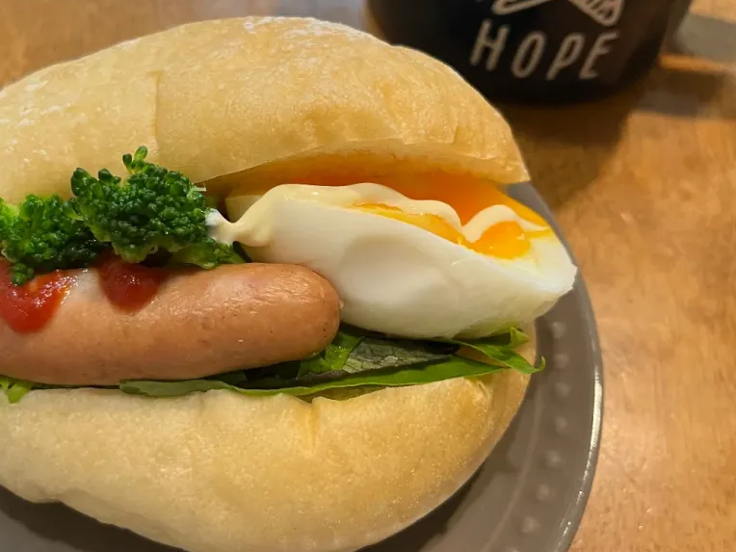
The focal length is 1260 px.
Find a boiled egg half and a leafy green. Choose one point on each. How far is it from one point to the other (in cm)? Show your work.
Boiled egg half: pixel (408, 252), depth: about 21.6 cm
Leafy green: pixel (293, 376), depth: about 22.3 cm
Gap across the image: about 3.0 cm
Depth gap = 22.3 - 21.6 = 0.7 cm
Total distance = sqrt(gap across the image^2 + depth gap^2) = sqrt(3.0^2 + 0.7^2) = 3.1 cm
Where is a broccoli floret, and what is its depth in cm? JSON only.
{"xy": [148, 213], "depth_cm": 20.3}
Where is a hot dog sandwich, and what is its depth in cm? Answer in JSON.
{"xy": [223, 284], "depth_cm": 21.1}
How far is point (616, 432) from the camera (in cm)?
25.0
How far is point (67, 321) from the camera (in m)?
0.211
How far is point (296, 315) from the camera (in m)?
0.208
